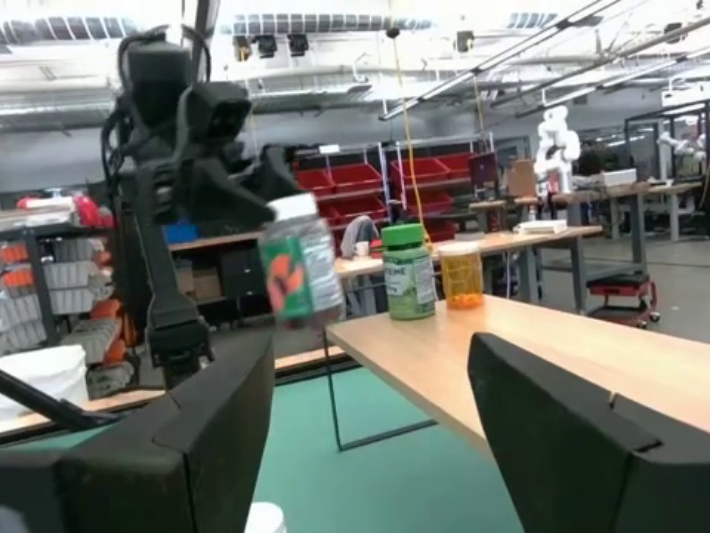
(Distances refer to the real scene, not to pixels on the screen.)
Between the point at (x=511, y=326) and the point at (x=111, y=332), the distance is 2.90 m.
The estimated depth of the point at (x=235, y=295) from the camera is 4.07 m.
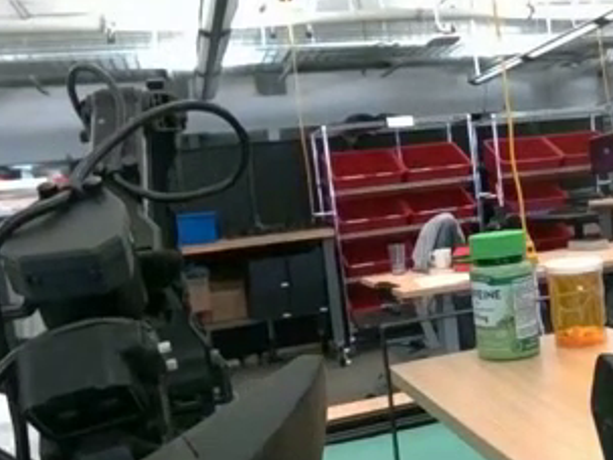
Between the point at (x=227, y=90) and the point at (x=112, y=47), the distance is 0.87 m.
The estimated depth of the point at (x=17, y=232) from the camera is 0.37 m.
